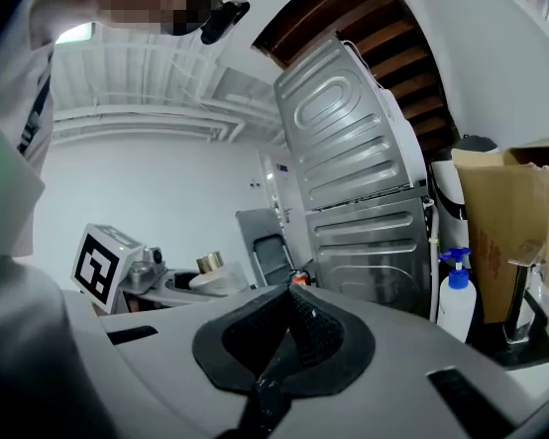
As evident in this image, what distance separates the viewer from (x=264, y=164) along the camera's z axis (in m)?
2.398

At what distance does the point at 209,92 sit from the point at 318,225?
5.718 feet

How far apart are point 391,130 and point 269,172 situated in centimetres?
213.5

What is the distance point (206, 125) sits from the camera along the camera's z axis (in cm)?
163.1

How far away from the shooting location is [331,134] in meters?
0.532

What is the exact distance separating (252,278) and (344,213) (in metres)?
1.683

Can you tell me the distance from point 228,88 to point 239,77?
200 mm

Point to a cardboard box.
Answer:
[529, 223]

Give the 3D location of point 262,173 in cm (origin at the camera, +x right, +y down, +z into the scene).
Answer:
(-20.7, -73.9, 235.9)

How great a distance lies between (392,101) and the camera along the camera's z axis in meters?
0.407

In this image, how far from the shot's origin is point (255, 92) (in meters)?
1.599

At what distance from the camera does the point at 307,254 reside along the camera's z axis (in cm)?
254.3

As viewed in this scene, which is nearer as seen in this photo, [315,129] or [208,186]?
[315,129]

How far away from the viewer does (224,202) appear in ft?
6.228

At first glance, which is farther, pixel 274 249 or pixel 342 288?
pixel 274 249

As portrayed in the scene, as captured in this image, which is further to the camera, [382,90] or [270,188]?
[270,188]

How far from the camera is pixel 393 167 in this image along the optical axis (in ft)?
1.264

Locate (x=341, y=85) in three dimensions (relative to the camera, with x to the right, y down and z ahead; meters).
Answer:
(0.262, -0.545, 0.440)

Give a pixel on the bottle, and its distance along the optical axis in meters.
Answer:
(216,275), 0.148 meters
